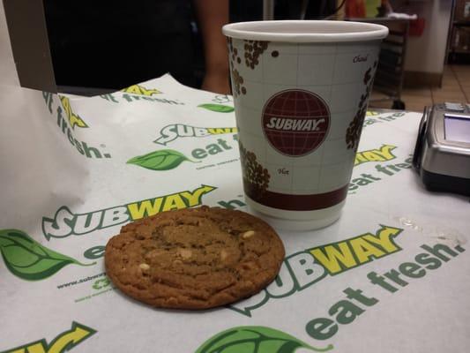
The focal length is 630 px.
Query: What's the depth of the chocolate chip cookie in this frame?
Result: It's roughly 32.8 centimetres from the lens.
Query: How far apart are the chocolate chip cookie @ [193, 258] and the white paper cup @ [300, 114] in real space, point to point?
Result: I get 9.3 centimetres.
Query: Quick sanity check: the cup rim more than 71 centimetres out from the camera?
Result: No.
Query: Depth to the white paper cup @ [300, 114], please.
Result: Maybe 32.5 centimetres.
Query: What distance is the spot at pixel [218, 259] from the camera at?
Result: Roughly 32.8 centimetres.
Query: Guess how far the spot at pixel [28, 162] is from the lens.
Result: It's 35.7 centimetres away.
